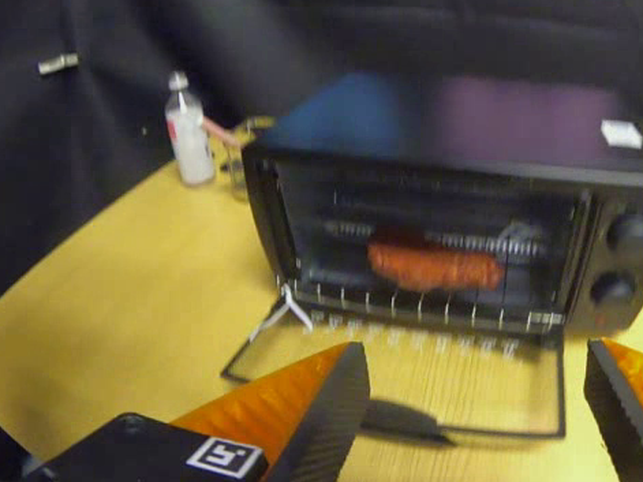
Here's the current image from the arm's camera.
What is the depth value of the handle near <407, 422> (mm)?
Approx. 299 millimetres.
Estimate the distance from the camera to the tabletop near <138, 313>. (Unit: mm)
Approx. 491 millimetres.
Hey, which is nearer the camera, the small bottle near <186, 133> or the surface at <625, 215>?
The surface at <625, 215>.
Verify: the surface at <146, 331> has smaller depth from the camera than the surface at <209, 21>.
Yes.
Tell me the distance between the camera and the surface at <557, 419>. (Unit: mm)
Approx. 285 millimetres.
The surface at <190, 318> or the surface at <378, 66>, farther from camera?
The surface at <378, 66>.
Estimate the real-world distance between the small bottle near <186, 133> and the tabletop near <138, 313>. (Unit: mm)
Approx. 340 millimetres.
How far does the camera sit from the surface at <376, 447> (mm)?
Approx. 313 millimetres.
